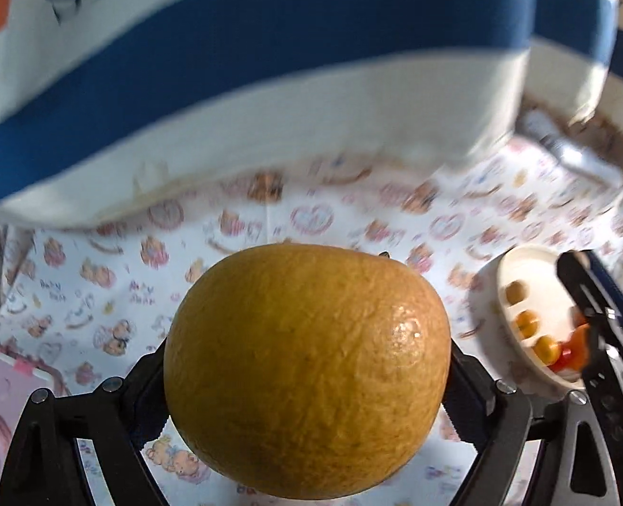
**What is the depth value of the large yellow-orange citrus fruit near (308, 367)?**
I'd estimate 0.058 metres.

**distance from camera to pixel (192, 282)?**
0.265 metres.

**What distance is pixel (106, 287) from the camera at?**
The depth is 0.254 metres.

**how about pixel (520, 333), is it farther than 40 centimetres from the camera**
No

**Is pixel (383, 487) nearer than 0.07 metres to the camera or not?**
No

